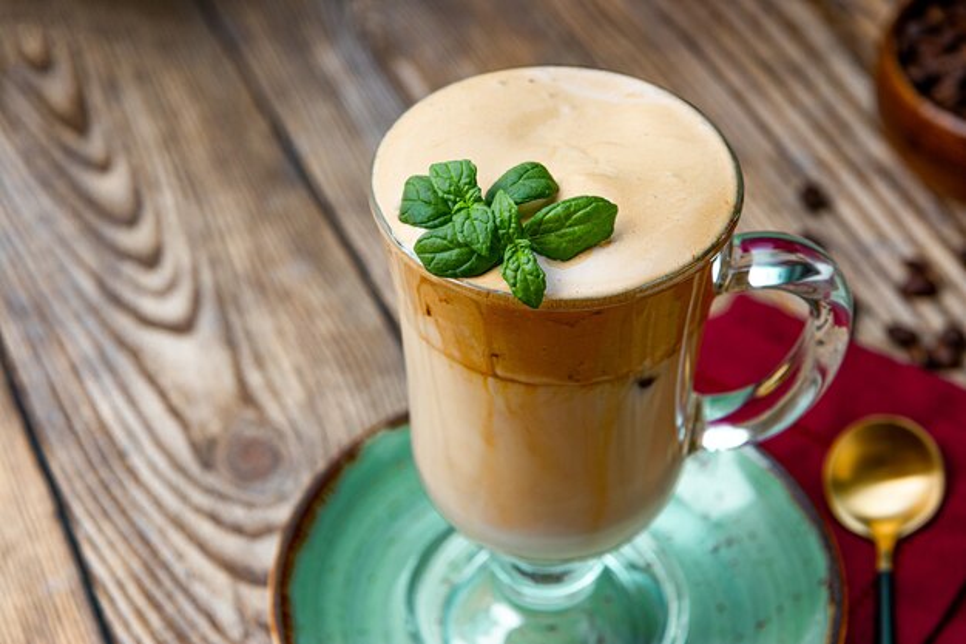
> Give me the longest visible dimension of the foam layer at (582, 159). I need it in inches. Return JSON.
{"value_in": 2.8}
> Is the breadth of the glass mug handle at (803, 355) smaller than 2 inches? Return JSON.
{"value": true}
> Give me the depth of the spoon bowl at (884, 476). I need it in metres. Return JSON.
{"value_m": 0.496}
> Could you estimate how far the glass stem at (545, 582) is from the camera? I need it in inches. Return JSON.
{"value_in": 18.2}
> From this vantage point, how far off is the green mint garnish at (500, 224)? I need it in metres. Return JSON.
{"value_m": 0.364}
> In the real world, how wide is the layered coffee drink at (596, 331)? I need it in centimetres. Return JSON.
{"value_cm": 6.4}
